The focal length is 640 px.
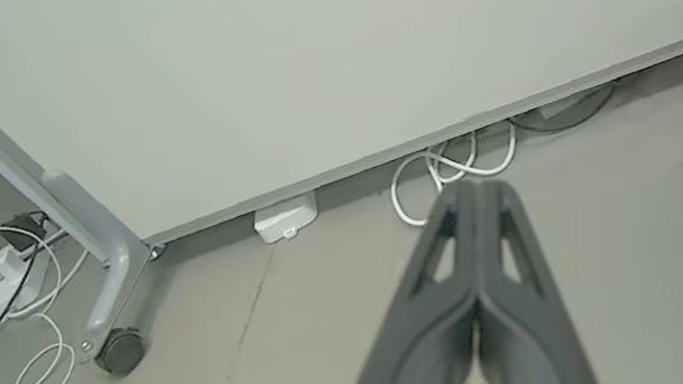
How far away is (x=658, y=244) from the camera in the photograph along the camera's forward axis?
0.63 meters

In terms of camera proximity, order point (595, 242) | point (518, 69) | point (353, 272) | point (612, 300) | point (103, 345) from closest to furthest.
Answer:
point (612, 300) < point (595, 242) < point (518, 69) < point (353, 272) < point (103, 345)

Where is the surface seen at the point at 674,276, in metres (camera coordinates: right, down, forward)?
(0.332, 0.087, 0.593)

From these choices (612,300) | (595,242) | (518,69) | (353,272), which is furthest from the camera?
(353,272)

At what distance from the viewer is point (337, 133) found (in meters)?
0.88

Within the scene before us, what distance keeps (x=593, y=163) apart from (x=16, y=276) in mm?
1112

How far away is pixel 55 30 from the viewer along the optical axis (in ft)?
2.74

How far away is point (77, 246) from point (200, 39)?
2.349 ft

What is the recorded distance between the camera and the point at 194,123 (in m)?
0.90

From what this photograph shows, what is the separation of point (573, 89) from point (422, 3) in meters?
0.23

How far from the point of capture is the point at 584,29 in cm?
72.1

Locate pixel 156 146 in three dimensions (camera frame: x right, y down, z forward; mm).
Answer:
(-247, -64, 940)

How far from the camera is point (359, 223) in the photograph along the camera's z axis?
939 millimetres

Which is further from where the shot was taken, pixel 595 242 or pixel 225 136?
pixel 225 136

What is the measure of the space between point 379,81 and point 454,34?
0.12 metres

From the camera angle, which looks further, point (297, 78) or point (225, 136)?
point (225, 136)

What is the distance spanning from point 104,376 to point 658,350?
2.588 ft

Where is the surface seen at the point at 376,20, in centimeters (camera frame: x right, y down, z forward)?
(4.1, -20.4, 75.6)

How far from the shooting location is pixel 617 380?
0.56 meters

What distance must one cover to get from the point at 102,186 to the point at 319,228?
314 millimetres

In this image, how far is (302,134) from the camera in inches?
35.12

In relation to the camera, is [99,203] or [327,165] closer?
[327,165]

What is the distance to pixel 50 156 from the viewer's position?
97.9cm
